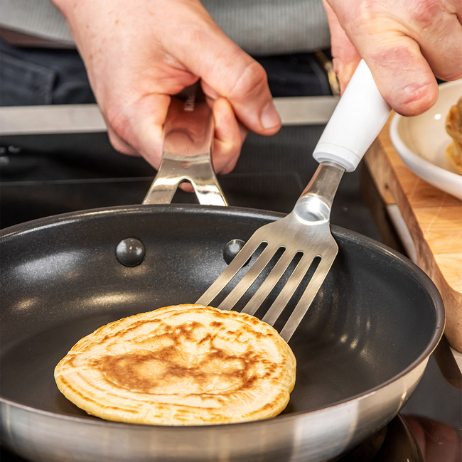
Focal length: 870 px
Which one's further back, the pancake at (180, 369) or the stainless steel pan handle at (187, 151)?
the stainless steel pan handle
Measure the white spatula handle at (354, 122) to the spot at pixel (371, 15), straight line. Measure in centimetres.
5.7 cm
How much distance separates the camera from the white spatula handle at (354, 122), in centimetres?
47.1 cm
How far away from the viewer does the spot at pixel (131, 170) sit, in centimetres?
66.3 cm
